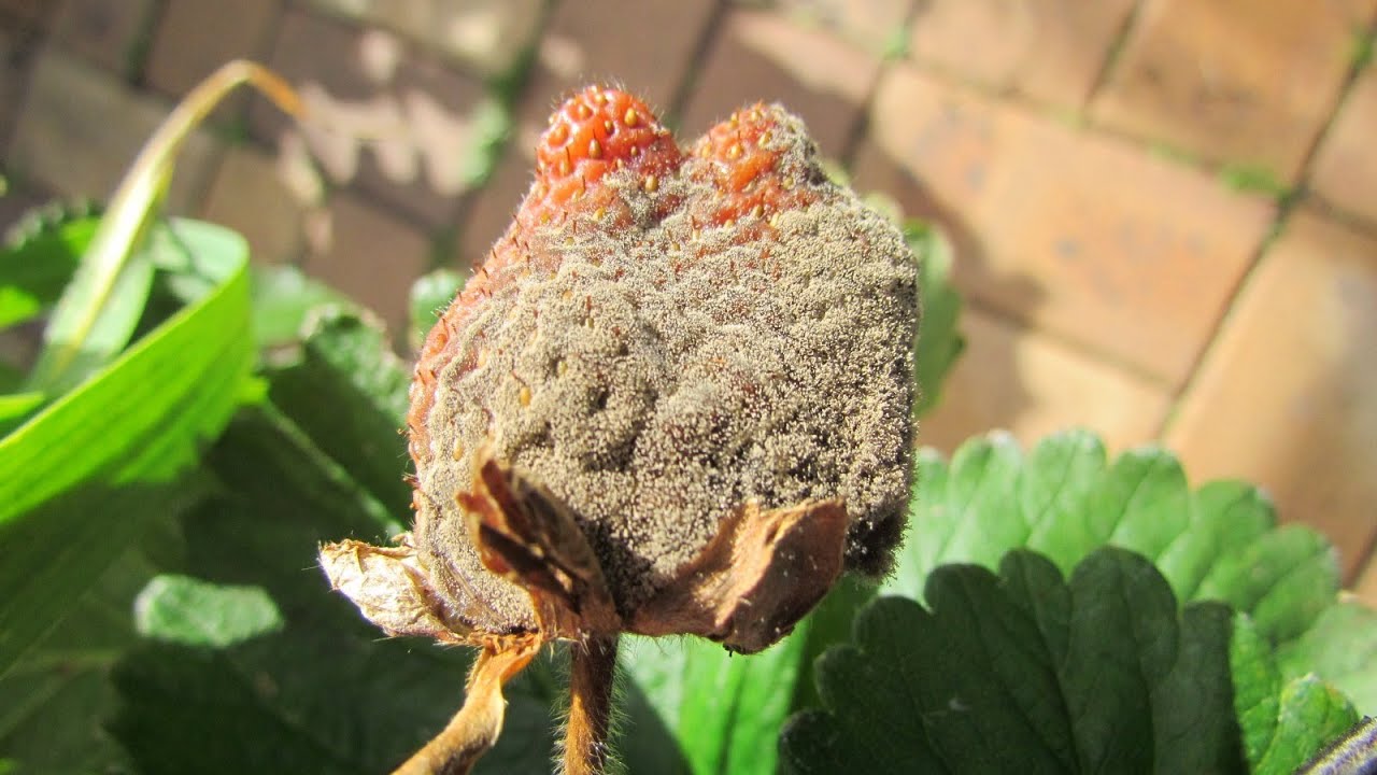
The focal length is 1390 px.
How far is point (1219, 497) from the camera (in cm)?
14.7
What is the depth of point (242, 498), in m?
0.160
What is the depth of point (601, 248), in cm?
10.2
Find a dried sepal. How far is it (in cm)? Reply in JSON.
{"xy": [752, 578], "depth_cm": 9.4}
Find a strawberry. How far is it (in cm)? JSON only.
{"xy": [653, 407], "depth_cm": 9.7}
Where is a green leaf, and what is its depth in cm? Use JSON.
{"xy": [1028, 677], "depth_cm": 12.8}
